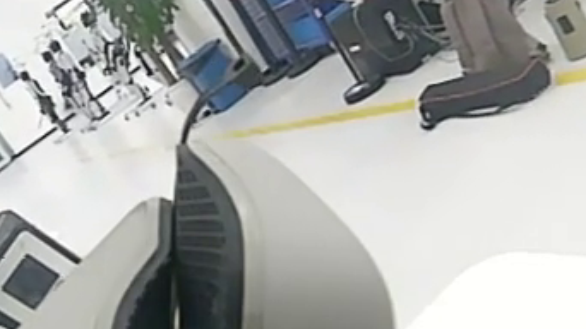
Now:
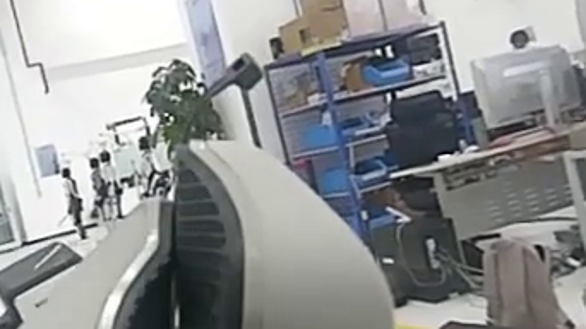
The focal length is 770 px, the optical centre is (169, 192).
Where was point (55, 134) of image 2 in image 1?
[0, 42]
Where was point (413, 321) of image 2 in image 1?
[394, 98]
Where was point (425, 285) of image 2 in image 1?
[396, 58]
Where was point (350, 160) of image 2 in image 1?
out of view
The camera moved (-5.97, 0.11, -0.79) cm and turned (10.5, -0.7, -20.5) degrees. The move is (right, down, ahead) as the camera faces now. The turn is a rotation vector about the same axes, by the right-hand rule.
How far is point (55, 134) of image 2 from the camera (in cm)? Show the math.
In image 1: (0, 42)
Lens distortion: small
Without the rotation = (0, 42) rotated by (-10.5, 0.7, 20.5) degrees = (51, 136)
Parallax in x = 51 - 55 = -4 px, too small to triangulate
Depth by eye ~ 699.9 cm
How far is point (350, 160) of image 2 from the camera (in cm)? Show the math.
In image 1: out of view, so can't triangulate
Depth by eye ~ 433.8 cm
